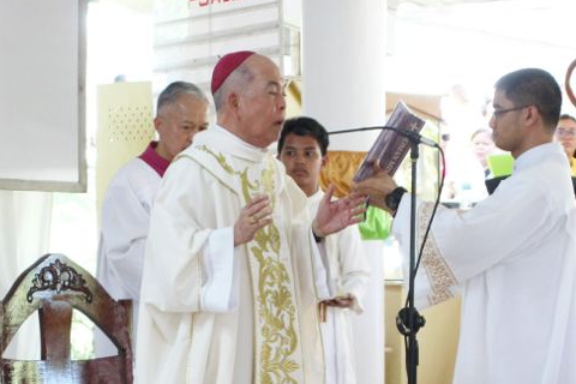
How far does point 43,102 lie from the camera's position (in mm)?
7805

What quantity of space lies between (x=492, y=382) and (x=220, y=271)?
3.11 feet

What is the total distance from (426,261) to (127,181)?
1.94 metres

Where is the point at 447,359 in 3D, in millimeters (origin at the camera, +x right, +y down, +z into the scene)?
(886, 932, 8460)

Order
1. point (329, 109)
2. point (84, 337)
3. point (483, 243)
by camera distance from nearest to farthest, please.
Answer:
point (483, 243) < point (329, 109) < point (84, 337)

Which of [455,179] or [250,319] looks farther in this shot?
[455,179]

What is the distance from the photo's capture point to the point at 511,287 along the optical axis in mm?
4864

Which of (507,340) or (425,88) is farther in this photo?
(425,88)

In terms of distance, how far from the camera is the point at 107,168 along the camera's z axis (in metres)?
8.83

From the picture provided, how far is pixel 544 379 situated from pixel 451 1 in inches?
194

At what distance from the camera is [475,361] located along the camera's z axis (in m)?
4.88

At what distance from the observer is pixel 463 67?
1490 cm

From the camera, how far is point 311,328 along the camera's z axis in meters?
5.20

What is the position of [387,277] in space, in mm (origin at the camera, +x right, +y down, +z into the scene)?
(569, 492, 8745)

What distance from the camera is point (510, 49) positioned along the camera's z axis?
1497 cm

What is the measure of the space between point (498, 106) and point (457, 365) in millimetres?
857

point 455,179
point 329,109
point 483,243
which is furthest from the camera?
point 455,179

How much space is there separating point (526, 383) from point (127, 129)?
446 cm

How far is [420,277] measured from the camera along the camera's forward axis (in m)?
4.94

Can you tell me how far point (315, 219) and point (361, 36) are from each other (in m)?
2.48

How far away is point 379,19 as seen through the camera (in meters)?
7.36

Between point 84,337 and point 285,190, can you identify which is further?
point 84,337

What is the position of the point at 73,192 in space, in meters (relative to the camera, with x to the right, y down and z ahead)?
(-1.12, 0.00, 7.98)
